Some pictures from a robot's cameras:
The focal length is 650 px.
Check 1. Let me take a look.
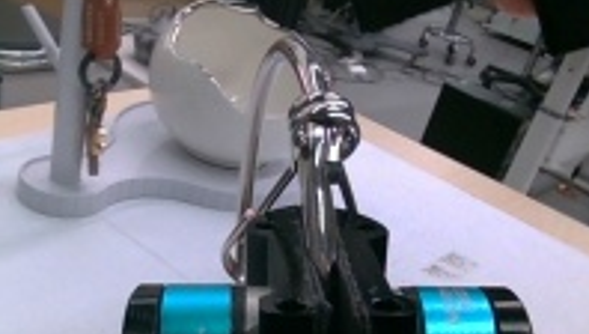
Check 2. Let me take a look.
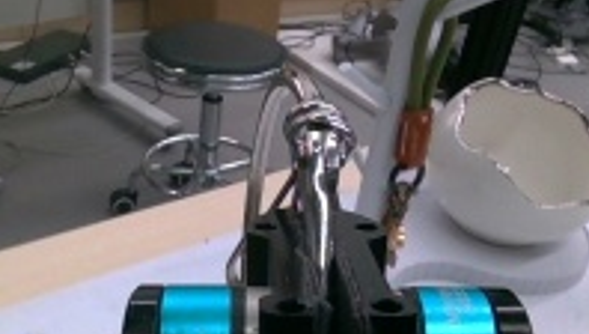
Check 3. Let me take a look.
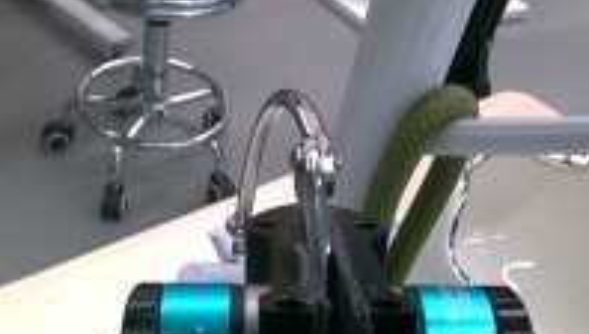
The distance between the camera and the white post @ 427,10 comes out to 13.1 centimeters.
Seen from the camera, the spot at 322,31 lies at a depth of 202.8 centimeters.
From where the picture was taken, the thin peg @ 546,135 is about 12.4 centimeters away.
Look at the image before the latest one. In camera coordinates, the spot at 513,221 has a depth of 46.7 centimeters.
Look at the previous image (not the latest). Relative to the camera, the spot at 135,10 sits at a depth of 266.7 centimeters.
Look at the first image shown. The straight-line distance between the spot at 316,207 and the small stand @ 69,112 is 31.3 centimeters.
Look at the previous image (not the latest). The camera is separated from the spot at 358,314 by 8.2 centimeters.
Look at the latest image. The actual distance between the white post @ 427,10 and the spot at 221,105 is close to 134.1 centimeters.
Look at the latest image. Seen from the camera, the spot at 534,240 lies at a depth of 34.3 centimeters.
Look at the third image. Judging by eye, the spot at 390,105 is 14.1 centimeters from the camera.
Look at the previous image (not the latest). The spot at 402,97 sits 38.5 centimeters from the camera.
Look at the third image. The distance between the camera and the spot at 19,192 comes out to 125.6 centimeters.
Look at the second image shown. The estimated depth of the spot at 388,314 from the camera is 8.0 centimeters.
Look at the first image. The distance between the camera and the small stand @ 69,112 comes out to 38.6 centimeters.
